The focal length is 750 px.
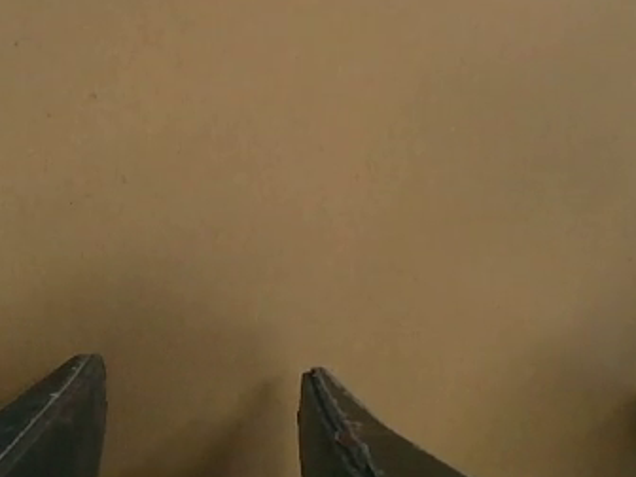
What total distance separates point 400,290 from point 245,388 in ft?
0.160

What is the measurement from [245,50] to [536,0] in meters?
0.095

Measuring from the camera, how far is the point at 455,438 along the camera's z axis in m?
0.193

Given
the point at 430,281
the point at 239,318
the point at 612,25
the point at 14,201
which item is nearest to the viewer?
the point at 14,201

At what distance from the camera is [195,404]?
0.531 feet

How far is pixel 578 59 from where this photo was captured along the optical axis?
0.232 m

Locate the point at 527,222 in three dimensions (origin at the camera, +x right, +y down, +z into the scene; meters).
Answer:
(0.057, -0.004, 0.214)

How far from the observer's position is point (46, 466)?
0.100m

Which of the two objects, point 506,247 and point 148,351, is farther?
point 506,247

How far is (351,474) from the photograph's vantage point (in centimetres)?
8.9

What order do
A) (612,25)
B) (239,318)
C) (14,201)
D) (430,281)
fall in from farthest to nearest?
(612,25) → (430,281) → (239,318) → (14,201)

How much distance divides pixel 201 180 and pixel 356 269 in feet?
0.147

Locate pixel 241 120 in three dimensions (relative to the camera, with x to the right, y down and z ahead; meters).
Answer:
(-0.018, -0.028, 0.178)

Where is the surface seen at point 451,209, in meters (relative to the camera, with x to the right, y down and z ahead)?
(0.034, -0.007, 0.203)

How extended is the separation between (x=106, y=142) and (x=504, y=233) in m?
0.110

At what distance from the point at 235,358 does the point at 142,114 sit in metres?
0.059

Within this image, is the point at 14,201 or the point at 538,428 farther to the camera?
the point at 538,428

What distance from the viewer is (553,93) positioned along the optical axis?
226 mm

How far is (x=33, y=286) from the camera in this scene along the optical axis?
14.8cm

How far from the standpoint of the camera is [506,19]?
0.221 meters

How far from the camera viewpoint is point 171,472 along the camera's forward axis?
0.157 meters

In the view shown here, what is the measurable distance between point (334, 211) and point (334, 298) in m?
0.021

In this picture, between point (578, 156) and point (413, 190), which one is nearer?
point (413, 190)
